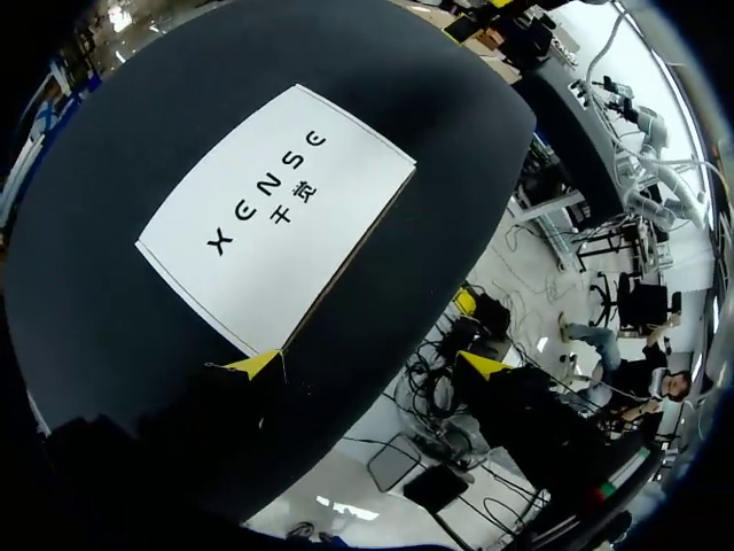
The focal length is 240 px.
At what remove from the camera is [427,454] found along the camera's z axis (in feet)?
2.410

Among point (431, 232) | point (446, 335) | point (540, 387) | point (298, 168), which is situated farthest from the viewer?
point (446, 335)

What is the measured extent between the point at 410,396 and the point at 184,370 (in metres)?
0.923

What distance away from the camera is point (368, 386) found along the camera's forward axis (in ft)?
0.646

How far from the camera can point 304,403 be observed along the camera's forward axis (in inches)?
7.03

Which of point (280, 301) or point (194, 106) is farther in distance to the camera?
point (194, 106)

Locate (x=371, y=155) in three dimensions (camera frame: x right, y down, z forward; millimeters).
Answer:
(1, -92, 180)

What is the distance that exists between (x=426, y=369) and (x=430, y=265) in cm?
83.8

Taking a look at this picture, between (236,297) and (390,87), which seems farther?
(390,87)

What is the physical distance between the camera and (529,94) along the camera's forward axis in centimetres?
60.2

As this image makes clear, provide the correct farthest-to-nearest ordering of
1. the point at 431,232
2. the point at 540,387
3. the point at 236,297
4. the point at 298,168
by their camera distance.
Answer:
1. the point at 431,232
2. the point at 298,168
3. the point at 236,297
4. the point at 540,387

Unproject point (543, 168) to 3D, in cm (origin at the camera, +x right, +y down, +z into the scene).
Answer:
(127.1, -74.2, 132.2)

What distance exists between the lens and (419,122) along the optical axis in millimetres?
252

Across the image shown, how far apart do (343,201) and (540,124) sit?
103.3 centimetres

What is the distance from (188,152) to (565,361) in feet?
7.730

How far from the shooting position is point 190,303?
129mm

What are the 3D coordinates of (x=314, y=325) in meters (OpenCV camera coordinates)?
(-0.044, 0.045, 0.190)

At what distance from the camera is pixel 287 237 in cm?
15.4

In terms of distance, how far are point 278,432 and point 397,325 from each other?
14.7cm

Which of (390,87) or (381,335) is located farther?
(390,87)

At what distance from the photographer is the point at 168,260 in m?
0.126

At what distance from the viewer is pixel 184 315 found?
0.157 m

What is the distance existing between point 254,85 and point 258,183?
0.168 meters
